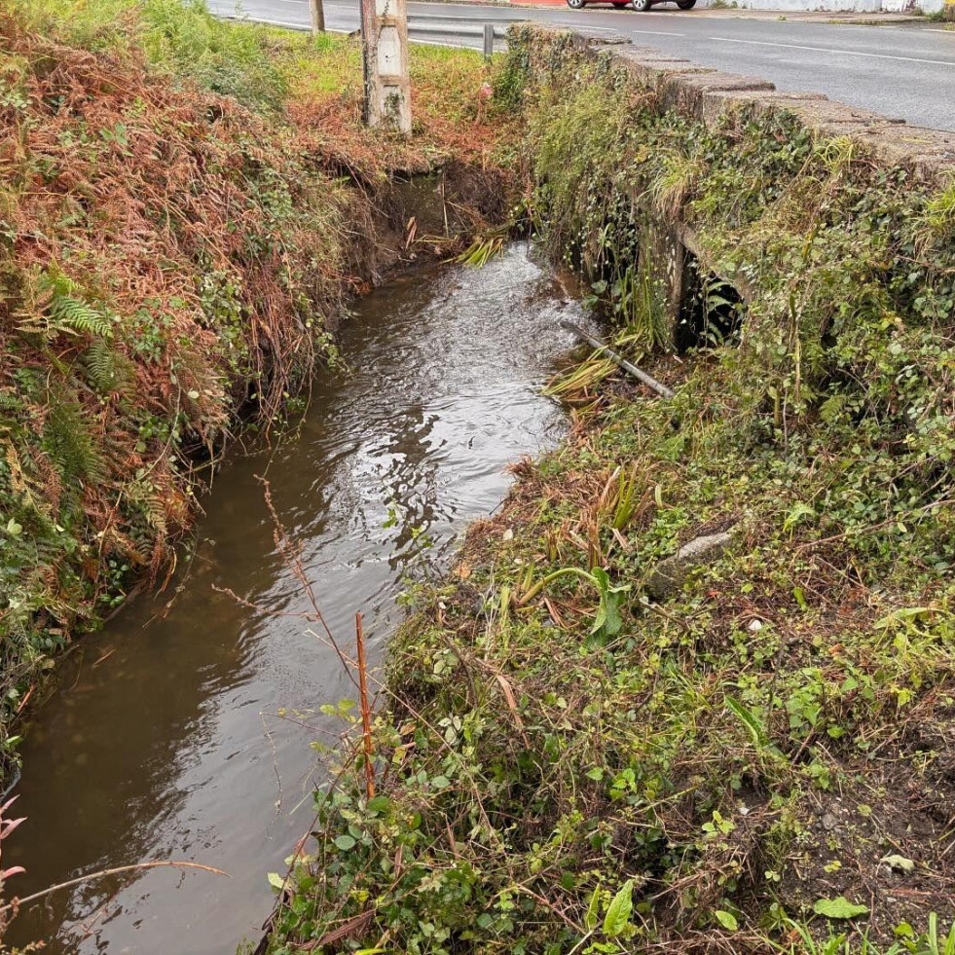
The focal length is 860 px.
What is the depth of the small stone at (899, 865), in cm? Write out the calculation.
Edges: (881, 858), (914, 868)
Physical size ≈ 10.1 cm
Size in pixels = √((914 - 881)² + (868 - 858)²) = 34 px
Depth = focal length × physical size / size in pixels = 860 × 10.1 / 34 = 255.5 cm
